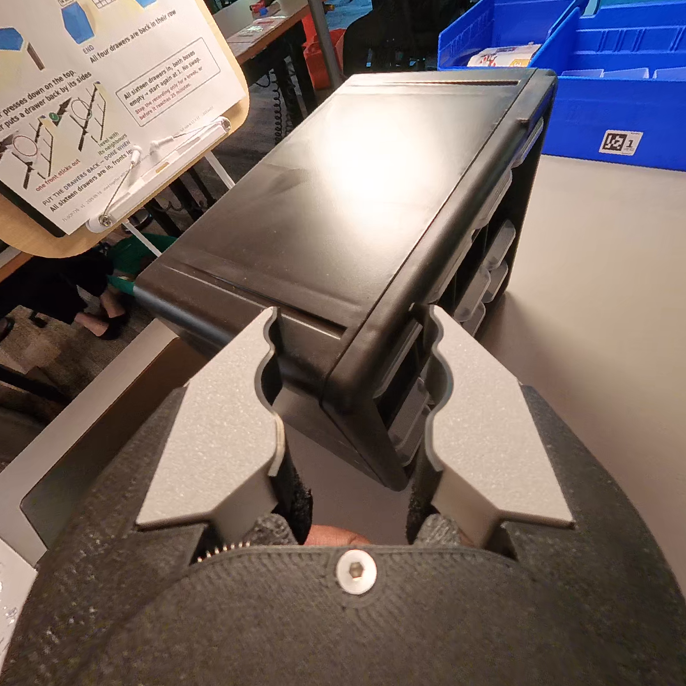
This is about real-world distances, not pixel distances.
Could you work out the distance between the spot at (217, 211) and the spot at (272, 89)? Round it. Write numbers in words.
three hundred fifty-nine centimetres
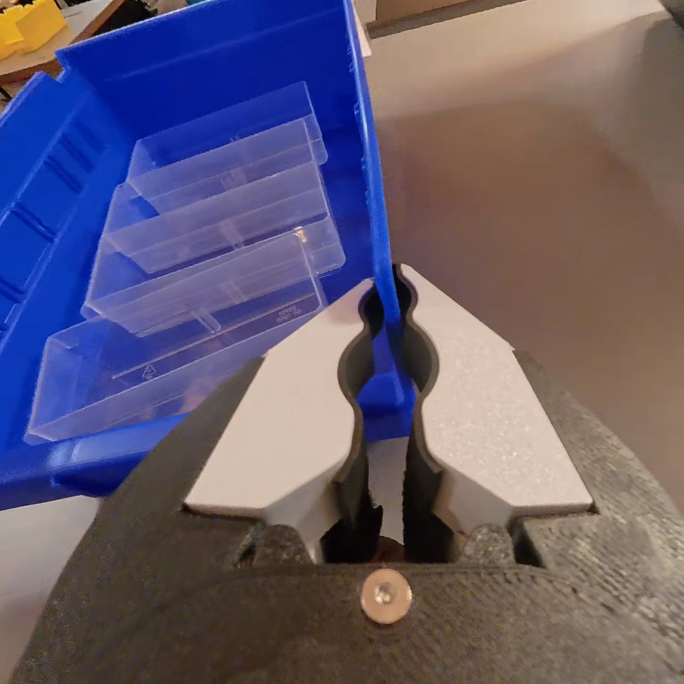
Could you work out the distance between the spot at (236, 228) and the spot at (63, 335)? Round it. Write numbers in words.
eleven centimetres
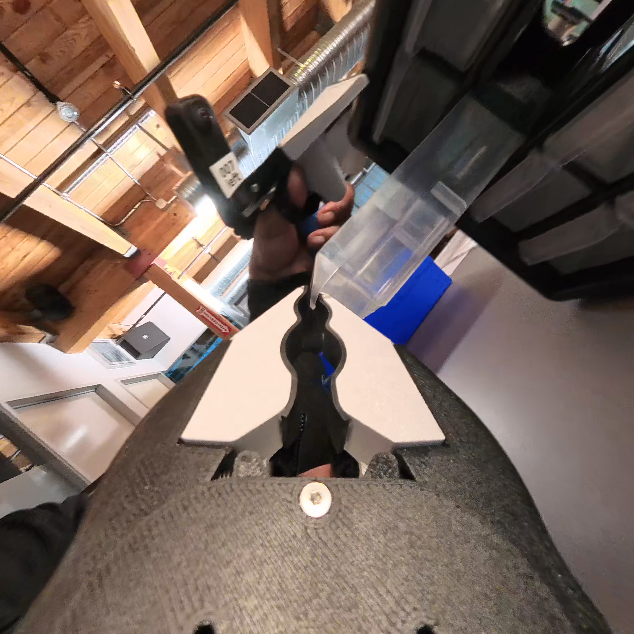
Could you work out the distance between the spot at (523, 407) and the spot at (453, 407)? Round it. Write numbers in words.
fourteen centimetres
